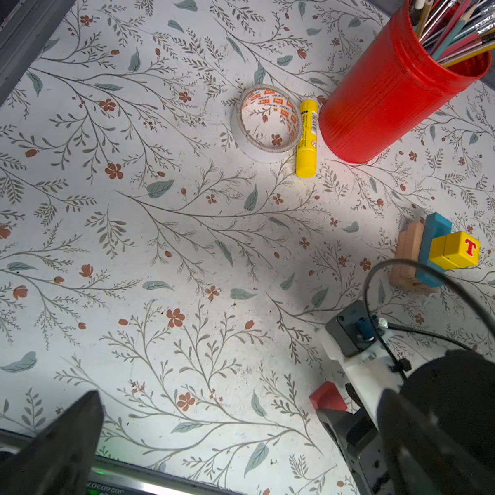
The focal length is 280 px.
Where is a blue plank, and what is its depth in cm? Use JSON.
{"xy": [438, 224], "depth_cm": 37.0}
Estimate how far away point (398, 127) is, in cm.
33.2
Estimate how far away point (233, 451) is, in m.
0.285
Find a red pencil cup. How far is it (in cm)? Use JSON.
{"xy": [394, 88], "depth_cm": 29.3}
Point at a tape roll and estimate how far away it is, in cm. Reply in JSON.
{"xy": [265, 117], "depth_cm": 37.9}
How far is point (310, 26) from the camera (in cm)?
43.7
